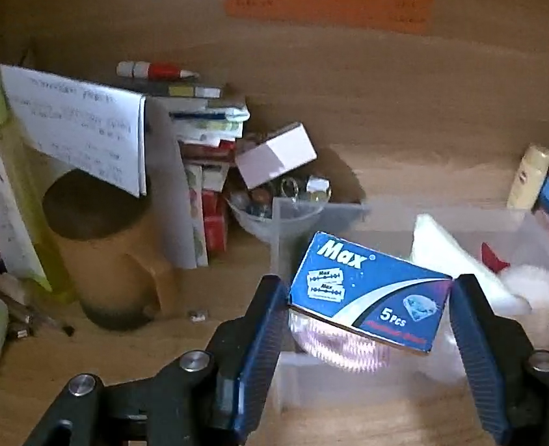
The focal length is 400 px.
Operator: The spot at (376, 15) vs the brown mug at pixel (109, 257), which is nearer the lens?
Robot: The closer one is the brown mug at pixel (109, 257).
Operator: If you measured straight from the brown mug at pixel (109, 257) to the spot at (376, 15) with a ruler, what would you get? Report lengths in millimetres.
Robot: It comes to 322 mm.
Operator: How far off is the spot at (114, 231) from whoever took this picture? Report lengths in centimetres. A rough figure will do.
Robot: Close to 26 cm.
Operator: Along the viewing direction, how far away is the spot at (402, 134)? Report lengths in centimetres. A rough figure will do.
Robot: The camera is 43 cm from the spot at (402, 134).
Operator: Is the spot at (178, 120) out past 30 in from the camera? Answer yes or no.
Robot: No
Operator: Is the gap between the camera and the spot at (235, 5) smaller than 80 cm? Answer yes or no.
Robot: Yes
